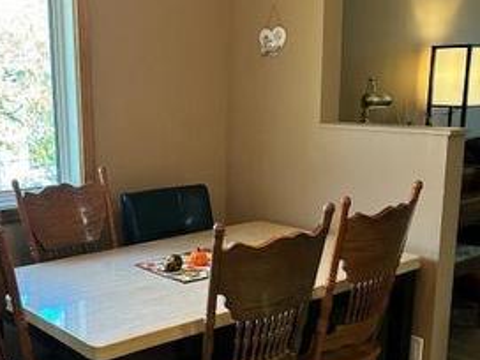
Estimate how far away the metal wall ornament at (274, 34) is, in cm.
322.3
